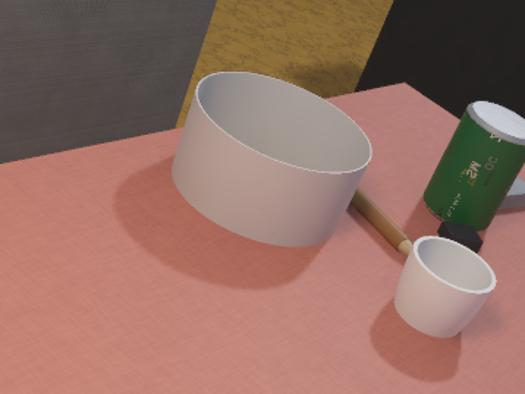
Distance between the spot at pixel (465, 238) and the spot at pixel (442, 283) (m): 0.171
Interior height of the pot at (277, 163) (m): 0.073
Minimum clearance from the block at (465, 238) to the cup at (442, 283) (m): 0.087
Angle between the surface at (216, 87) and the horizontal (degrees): 89
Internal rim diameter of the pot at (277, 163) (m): 0.154
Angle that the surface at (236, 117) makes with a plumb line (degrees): 1
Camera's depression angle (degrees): 29
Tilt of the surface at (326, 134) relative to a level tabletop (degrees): 89
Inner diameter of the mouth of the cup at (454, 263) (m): 0.066
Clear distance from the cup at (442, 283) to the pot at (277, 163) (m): 0.072
